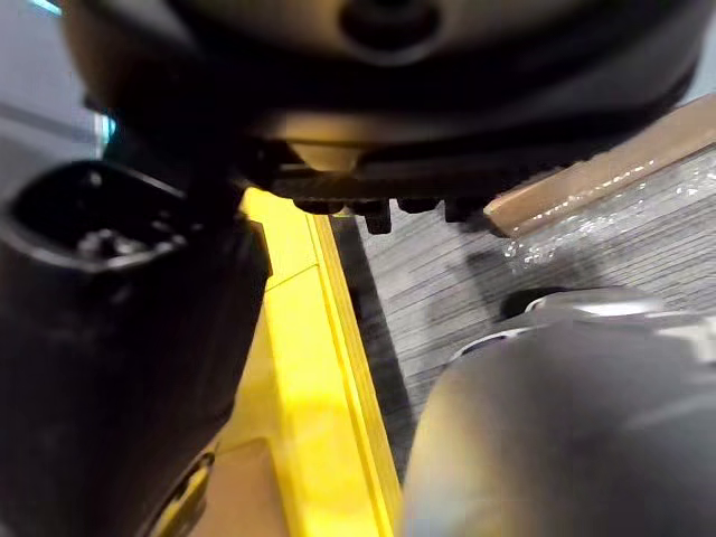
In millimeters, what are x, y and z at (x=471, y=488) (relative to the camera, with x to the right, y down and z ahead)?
(29, 58, 93)

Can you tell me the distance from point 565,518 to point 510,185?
7.6 centimetres

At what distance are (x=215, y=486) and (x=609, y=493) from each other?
54.9cm

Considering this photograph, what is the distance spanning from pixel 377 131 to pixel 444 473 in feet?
0.320

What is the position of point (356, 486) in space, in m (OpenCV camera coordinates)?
(-0.015, 0.311, 0.505)

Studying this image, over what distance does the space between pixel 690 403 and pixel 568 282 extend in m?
0.546

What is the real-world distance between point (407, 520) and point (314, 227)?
52.0 cm

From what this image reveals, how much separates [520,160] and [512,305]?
1.994 ft

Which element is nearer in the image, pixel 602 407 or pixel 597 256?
pixel 602 407

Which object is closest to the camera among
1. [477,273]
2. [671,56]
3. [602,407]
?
[671,56]

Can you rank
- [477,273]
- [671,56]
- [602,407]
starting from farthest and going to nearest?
[477,273] > [602,407] > [671,56]

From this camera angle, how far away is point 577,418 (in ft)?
0.310

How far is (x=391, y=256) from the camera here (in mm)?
753

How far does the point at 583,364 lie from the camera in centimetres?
10.7

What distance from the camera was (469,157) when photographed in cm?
5.8

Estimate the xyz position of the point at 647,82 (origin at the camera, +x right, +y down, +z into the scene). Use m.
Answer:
(0.042, -0.029, 0.050)

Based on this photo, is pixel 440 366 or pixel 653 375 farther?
pixel 440 366

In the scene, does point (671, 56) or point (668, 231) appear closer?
point (671, 56)

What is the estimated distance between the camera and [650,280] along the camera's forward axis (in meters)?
0.511

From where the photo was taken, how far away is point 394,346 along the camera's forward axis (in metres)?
0.732

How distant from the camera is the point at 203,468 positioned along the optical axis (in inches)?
2.82

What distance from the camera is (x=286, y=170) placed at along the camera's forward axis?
0.062 meters

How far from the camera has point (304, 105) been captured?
0.049 meters
